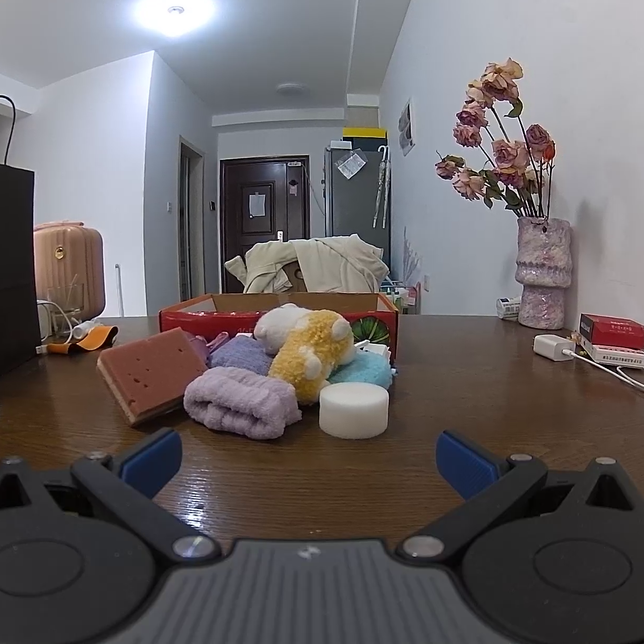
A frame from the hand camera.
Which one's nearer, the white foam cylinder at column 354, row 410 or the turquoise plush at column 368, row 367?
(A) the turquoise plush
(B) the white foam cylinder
B
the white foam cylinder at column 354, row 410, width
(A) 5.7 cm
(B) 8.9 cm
A
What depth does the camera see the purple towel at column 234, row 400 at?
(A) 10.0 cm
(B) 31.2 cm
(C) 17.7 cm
B
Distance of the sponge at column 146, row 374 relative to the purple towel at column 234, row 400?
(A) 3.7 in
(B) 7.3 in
A
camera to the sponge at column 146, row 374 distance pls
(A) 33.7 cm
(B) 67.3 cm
A
